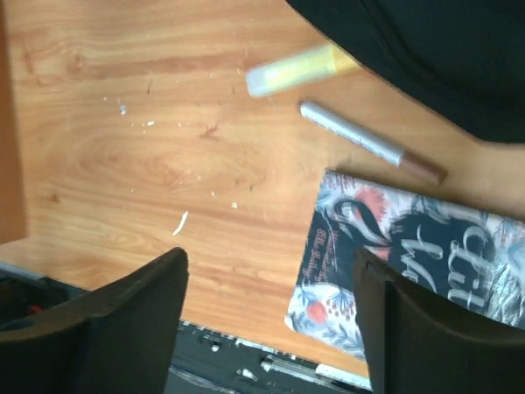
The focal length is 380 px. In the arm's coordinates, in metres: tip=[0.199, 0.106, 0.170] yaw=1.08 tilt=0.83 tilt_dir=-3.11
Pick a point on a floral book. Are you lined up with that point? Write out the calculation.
Floral book: at (477, 263)
Going straight down, the gripper lands at: (371, 206)
Gap right in the image: about 0.072 m
Gap up in the image: about -0.032 m
Image right, in the arm's axes = (cos(yaw), sin(yaw)) = (cos(1.08), sin(1.08)) = (0.471, 0.882)
Image up, in the arm's axes = (-sin(yaw), cos(yaw)) = (-0.882, 0.471)
Move = gap right * image right + gap up * image up = 0.072 * (0.471, 0.882) + (-0.032) * (-0.882, 0.471) = (0.062, 0.048) m
Goal = tip + move = (0.199, 0.106) + (0.062, 0.048) = (0.261, 0.154) m
Distance to move = sqrt(0.062^2 + 0.048^2) = 0.078 m
Lined up (within 0.02 m)? 0.078 >= 0.02, so no
